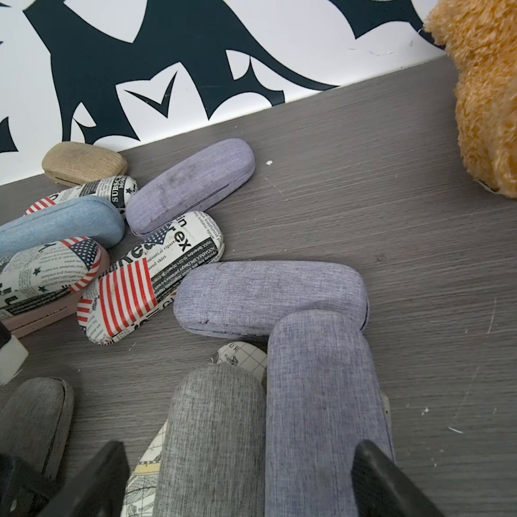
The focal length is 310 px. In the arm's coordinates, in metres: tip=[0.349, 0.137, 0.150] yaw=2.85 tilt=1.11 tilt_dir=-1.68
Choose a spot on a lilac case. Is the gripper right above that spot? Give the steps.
Lilac case: at (320, 430)
Spot straight below the gripper: (290, 474)
Error right in the picture ≈ 0.016 m
Error up in the picture ≈ 0.017 m
Picture right, in the arm's axes = (cos(yaw), sin(yaw)) = (cos(2.85), sin(2.85)) = (-0.958, 0.287)
Picture up, in the arm's axes = (-sin(yaw), cos(yaw)) = (-0.287, -0.958)
Move = error right × picture right + error up × picture up = 0.016 × (-0.958, 0.287) + 0.017 × (-0.287, -0.958) = (-0.020, -0.012) m
Target = tip + move = (0.349, 0.137) + (-0.020, -0.012) = (0.329, 0.125) m
Length of the move = √((-0.020)² + (-0.012)²) = 0.023 m
Lined up (within 0.02 m)? 0.023 ≥ 0.02, so no
